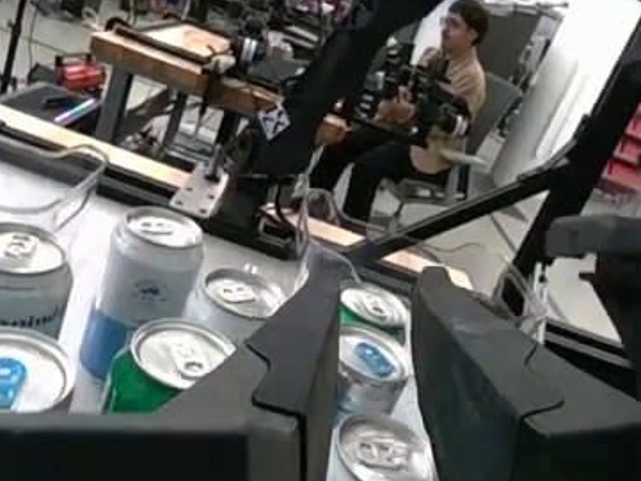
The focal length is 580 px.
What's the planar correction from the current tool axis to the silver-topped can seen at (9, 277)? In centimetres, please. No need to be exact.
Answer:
Left by 18cm; down by 8cm.
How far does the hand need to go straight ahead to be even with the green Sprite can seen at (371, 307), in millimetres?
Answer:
268mm.
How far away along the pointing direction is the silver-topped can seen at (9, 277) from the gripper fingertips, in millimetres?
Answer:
171mm.
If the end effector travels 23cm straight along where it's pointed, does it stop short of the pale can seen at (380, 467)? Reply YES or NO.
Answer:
NO.
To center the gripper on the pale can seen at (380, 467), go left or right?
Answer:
Right.
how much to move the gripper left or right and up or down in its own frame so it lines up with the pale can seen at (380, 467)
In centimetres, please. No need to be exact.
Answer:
Right by 1cm; down by 15cm.
